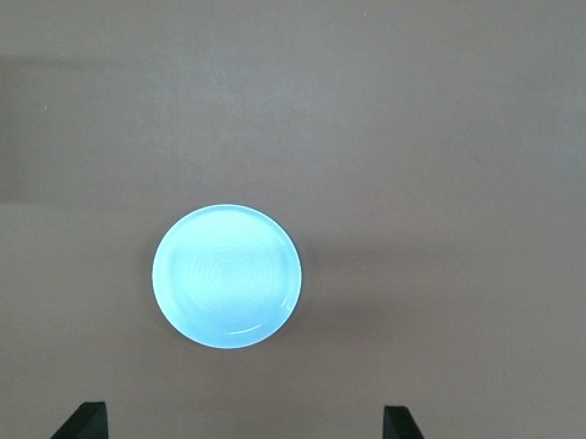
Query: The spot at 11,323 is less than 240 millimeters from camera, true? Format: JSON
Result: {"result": false}
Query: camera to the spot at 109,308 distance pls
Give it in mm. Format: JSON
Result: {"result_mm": 594}
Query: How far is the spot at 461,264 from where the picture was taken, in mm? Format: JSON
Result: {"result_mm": 612}
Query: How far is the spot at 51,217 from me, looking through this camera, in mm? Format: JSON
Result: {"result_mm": 580}
